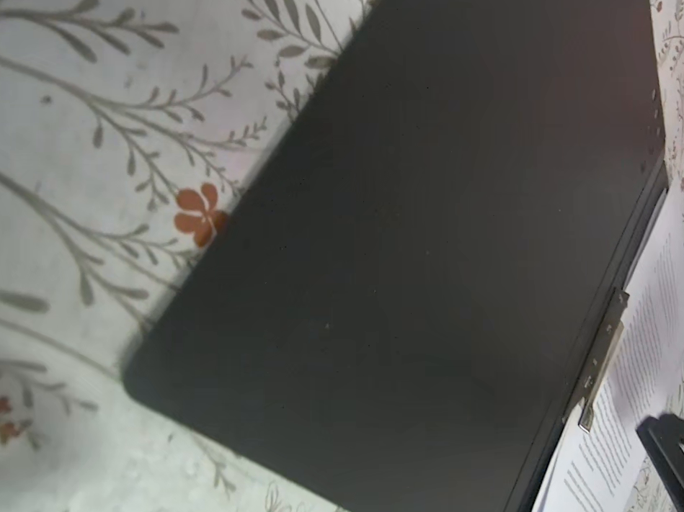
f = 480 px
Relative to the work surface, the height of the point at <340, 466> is 0cm.
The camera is 11cm above the work surface.
